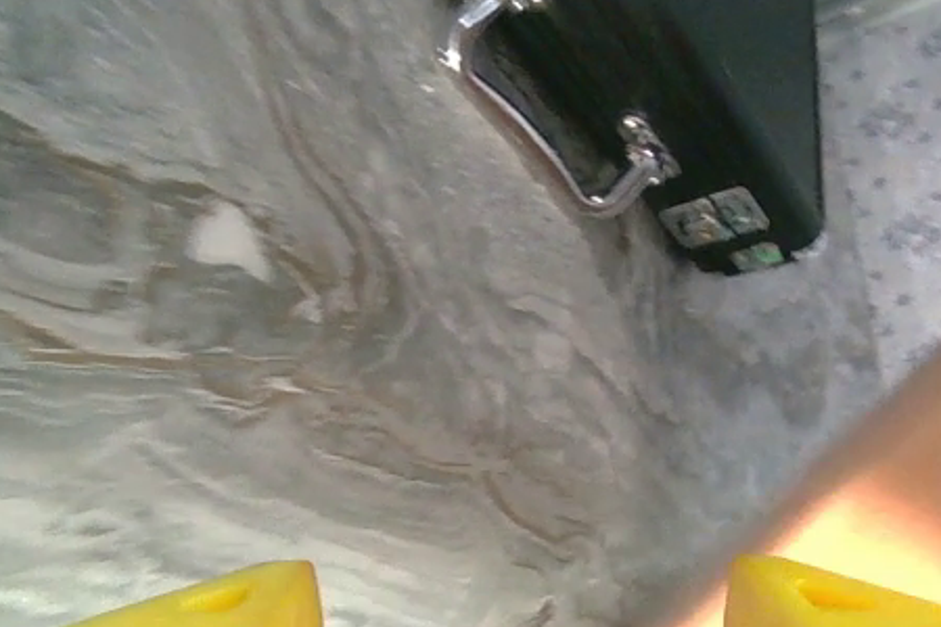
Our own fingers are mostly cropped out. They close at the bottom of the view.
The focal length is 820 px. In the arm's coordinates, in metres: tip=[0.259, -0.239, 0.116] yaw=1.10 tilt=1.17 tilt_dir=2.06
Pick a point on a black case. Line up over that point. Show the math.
Black case: pixel (638, 1)
Going straight down, the gripper lands at: (66, 619)
Offset right in the image ≈ 0.123 m
Offset up in the image ≈ 0.202 m
Image right, in the arm's axes = (cos(yaw), sin(yaw)) = (cos(1.10), sin(1.10)) = (0.454, 0.891)
Image up, in the arm's axes = (-sin(yaw), cos(yaw)) = (-0.891, 0.454)
Move = offset right * image right + offset up * image up = 0.123 * (0.454, 0.891) + 0.202 * (-0.891, 0.454) = (-0.124, 0.201) m
Goal = tip + move = (0.259, -0.239) + (-0.124, 0.201) = (0.135, -0.038) m
Distance to move = sqrt((-0.124)^2 + 0.201^2) = 0.236 m
Already lined up (within 0.02 m)? 0.236 >= 0.02, so no
